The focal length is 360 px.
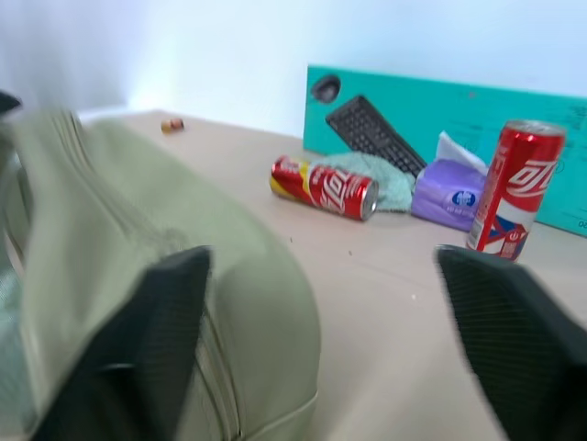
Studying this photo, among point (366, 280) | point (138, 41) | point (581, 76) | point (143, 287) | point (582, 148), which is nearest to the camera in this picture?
point (143, 287)

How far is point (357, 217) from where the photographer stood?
0.445 metres

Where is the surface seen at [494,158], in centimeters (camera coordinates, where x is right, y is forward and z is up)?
(20.5, 35.5, 6.1)

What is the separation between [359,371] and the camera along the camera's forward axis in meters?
0.256

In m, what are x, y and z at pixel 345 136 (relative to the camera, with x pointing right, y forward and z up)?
(0.102, 0.636, 0.148)

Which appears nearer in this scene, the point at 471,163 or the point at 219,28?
the point at 471,163

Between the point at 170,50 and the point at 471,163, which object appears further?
the point at 170,50

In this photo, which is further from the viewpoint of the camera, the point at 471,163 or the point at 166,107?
the point at 166,107

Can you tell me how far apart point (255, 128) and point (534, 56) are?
53.3 centimetres

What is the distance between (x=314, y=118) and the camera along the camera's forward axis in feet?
2.207

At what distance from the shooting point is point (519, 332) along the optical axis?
0.067 m

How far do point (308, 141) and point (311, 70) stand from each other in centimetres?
12.6

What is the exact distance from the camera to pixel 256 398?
11.5 cm

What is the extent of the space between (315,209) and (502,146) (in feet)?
0.731

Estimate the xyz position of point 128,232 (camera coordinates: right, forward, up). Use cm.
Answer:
(-5.3, 12.3, -0.4)

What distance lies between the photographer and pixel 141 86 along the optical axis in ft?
3.167

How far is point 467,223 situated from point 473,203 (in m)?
0.025

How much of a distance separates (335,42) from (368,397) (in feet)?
2.024

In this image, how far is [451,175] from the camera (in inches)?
17.10

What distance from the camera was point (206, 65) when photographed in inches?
32.81

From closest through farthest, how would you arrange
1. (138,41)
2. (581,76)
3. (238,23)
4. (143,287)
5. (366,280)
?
(143,287)
(366,280)
(581,76)
(238,23)
(138,41)

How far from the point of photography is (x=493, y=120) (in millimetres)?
476

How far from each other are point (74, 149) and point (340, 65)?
2.040 feet
